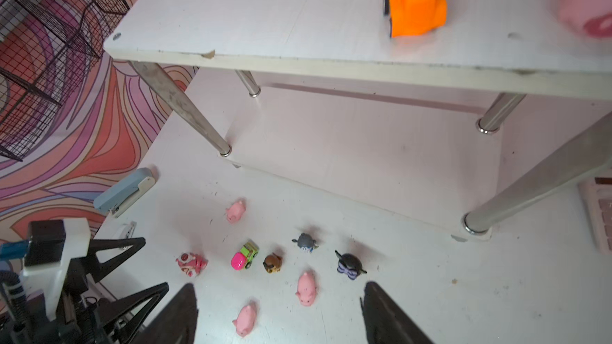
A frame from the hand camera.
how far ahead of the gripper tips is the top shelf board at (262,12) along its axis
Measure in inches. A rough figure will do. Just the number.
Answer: 8
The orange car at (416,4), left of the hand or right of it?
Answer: right
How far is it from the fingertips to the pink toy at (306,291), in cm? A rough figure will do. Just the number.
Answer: 35
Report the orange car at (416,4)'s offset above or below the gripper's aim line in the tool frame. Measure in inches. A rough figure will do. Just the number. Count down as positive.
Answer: -4
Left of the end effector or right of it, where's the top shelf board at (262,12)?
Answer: left
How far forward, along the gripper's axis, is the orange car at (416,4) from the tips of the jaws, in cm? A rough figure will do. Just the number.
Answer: 10
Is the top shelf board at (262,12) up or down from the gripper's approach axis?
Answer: up
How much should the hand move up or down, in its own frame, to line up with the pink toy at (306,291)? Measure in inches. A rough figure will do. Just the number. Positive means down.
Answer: 11
